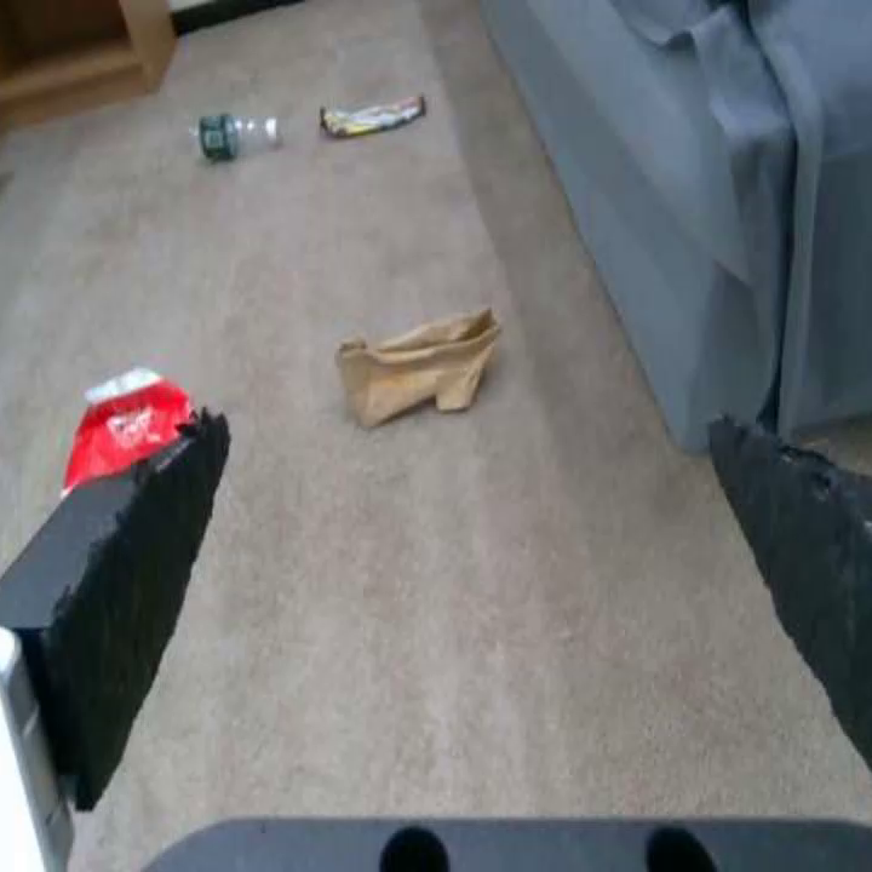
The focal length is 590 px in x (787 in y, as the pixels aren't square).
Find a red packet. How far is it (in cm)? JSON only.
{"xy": [121, 423], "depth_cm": 68.7}
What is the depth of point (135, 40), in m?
1.375
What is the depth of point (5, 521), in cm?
68.7
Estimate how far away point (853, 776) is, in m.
0.418
